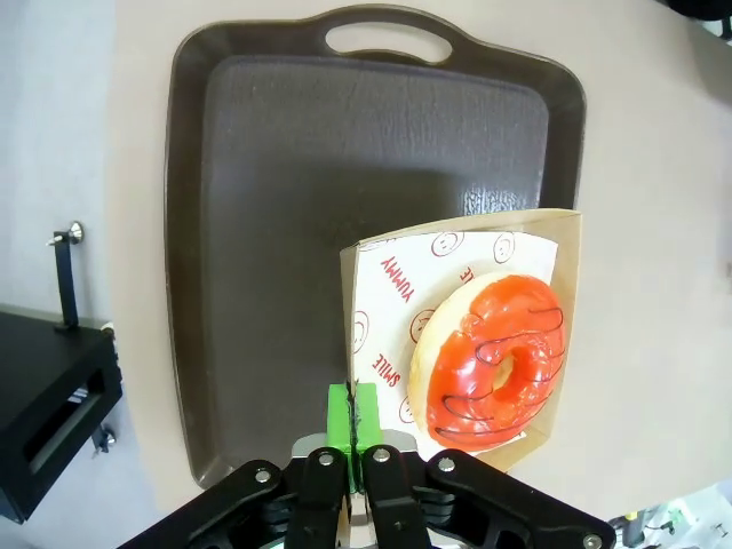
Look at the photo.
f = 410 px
Pixel x=49, y=95 vs pixel x=371, y=384: is the first one farther from the camera? Return JSON.
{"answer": true}
From this vantage point, how far off is pixel x=590, y=310? Give it in centimetres. Return JSON.
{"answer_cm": 33.0}
Which is further off, pixel x=166, y=161 or pixel x=647, y=355? Return JSON.
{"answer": "pixel x=647, y=355"}
Pixel x=612, y=502 is how far from the camera? Give it in centimetres. Return JSON.
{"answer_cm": 41.6}
What's the distance to pixel x=613, y=89 from the camera position? Give it in centimetres. Return JSON.
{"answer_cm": 27.5}
